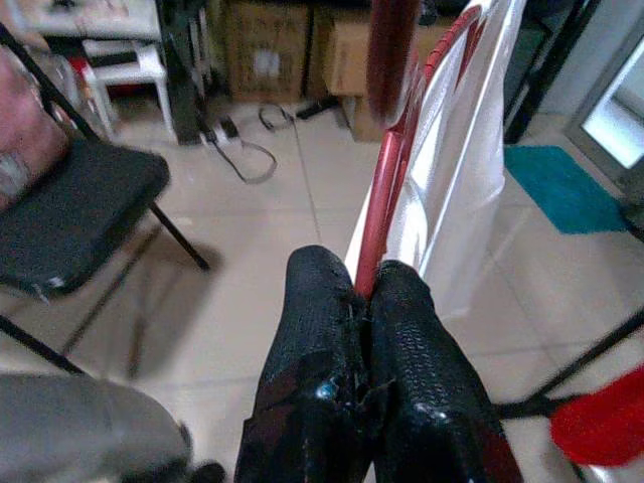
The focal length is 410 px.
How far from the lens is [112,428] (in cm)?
38.1

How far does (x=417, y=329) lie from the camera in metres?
0.067

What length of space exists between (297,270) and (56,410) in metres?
0.359

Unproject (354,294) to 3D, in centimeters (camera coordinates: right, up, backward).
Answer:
(0.6, -1.1, -7.7)

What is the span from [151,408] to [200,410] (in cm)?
42.1

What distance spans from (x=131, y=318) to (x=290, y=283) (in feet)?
3.386

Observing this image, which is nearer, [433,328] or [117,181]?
[433,328]

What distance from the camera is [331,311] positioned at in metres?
0.070

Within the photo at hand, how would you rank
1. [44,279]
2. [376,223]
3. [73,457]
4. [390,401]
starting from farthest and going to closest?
[44,279] > [73,457] > [376,223] > [390,401]

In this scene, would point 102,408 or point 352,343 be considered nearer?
point 352,343

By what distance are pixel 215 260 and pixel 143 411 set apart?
2.285 feet

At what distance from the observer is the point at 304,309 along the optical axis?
0.232ft

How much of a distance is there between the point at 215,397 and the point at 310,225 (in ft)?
1.822

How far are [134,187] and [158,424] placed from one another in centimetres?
53.0

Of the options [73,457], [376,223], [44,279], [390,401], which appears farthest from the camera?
[44,279]

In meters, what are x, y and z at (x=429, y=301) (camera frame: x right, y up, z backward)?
(0.020, -0.012, -0.078)

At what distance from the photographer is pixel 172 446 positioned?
48.4 centimetres

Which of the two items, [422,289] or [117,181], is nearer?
[422,289]

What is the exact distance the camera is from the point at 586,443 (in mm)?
655

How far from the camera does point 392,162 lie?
0.272ft

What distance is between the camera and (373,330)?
0.072 metres

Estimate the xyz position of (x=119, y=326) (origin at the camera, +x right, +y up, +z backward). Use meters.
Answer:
(-0.487, -0.214, -0.971)

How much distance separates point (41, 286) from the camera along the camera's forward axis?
66.3 centimetres
